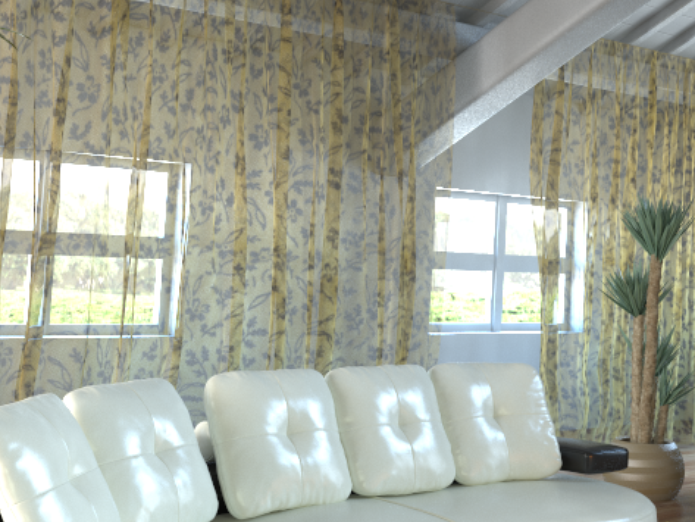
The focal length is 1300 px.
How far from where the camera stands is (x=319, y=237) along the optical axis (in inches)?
444

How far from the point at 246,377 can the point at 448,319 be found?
4593mm

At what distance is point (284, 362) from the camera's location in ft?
33.8

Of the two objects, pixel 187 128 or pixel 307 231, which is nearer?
pixel 187 128

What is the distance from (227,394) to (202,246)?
7122mm

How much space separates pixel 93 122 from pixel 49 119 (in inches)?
13.6

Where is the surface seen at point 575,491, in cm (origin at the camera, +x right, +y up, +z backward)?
(79, -80, -455)

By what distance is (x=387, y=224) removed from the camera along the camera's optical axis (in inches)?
466

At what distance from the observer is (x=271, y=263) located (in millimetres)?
11340

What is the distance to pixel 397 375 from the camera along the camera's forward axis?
4.51m

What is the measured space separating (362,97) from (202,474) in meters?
8.52

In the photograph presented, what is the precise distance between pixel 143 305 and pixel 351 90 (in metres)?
2.51

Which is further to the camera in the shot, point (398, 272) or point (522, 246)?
point (398, 272)

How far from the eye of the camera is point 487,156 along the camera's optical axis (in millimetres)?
8532

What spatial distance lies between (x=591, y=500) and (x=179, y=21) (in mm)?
7506

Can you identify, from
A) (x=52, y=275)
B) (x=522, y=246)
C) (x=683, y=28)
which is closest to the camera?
(x=683, y=28)

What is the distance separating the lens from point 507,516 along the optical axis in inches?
163

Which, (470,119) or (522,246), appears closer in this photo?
(470,119)

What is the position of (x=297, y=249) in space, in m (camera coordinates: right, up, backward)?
(-0.43, 0.11, -11.55)

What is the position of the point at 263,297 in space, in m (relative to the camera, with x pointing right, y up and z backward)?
(-0.71, -0.31, -11.30)

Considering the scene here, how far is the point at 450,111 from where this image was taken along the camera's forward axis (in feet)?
40.0

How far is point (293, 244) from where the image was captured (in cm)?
1154

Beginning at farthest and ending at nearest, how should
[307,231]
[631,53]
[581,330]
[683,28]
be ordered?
[631,53] → [581,330] → [307,231] → [683,28]
